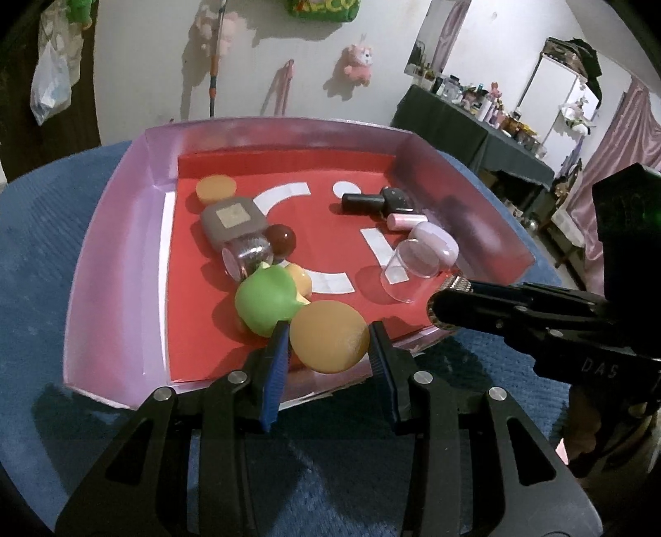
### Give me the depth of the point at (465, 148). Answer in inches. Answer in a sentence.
Seen from the camera, the point at (465, 148) lies at a depth of 41in.

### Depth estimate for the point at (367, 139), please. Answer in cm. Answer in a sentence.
The point at (367, 139) is at a depth of 27cm.

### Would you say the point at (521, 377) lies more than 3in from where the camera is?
yes

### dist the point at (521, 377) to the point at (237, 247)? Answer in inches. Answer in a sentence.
A string stretched from the point at (521, 377) to the point at (237, 247) would measure 11in.

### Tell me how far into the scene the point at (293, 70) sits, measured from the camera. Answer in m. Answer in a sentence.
The distance between the lens and the point at (293, 70) is 1.04m.

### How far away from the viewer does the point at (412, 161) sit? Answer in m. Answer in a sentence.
Seen from the camera, the point at (412, 161) lies at a depth of 0.30m.

